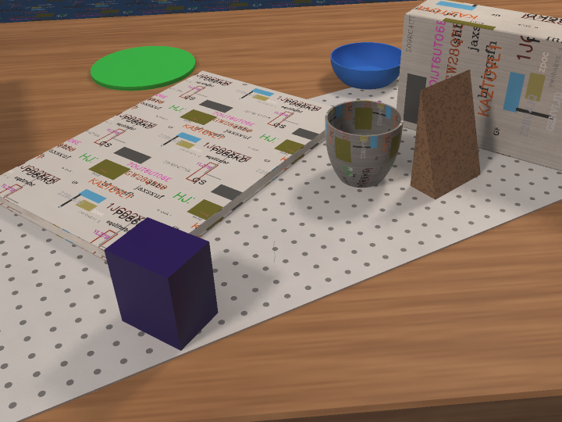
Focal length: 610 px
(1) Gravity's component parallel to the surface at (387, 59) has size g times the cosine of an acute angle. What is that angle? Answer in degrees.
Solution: 27
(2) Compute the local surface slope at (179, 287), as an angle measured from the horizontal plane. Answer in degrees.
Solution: 90
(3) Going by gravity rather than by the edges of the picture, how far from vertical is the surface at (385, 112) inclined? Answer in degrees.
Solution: 1
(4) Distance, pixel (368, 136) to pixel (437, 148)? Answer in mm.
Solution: 48
